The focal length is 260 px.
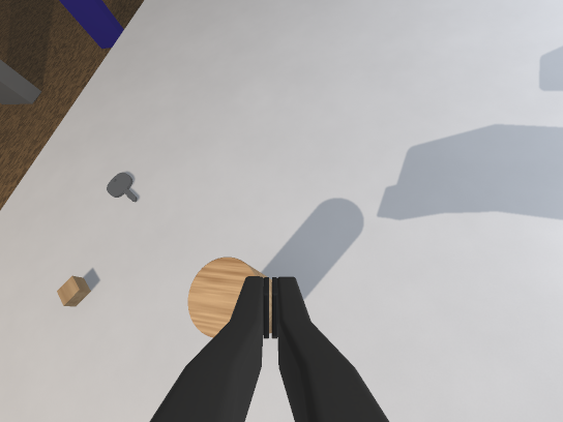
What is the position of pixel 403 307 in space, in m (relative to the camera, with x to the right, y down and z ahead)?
(0.080, 0.063, 0.177)

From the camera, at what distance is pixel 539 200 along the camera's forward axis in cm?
18.4

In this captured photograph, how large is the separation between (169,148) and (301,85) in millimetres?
163

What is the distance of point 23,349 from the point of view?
22.5cm

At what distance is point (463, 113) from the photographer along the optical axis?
22.2 centimetres

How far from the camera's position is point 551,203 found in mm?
182

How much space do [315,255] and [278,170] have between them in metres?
0.087

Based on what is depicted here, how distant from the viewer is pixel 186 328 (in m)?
0.201

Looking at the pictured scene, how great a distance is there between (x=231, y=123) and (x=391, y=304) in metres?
0.227

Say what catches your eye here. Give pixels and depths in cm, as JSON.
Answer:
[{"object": "key", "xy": [121, 186], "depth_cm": 27.3}, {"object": "cylinder", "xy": [219, 294], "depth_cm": 12.9}, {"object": "block", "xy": [73, 291], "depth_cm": 22.3}]

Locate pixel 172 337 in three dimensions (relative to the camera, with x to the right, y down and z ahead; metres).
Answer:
(-0.085, 0.098, 0.201)

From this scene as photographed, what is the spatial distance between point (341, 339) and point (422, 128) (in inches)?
7.19

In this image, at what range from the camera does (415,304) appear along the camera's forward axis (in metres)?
0.176

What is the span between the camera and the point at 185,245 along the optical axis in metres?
0.230

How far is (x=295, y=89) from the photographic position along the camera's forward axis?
0.277 metres
